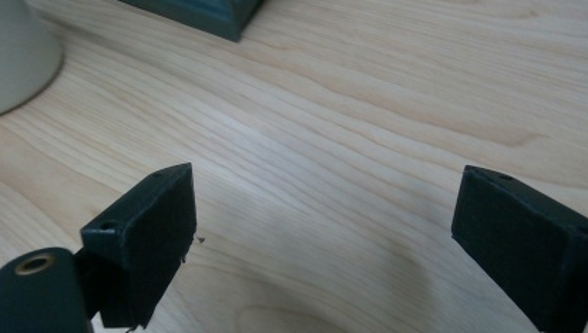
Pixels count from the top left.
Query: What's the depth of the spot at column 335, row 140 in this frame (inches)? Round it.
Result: 6 inches
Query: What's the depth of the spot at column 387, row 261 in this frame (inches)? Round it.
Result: 5 inches
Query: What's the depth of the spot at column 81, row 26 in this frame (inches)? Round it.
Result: 8 inches
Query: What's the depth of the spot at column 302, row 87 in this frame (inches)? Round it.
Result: 7 inches
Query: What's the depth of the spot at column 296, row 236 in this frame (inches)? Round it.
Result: 5 inches
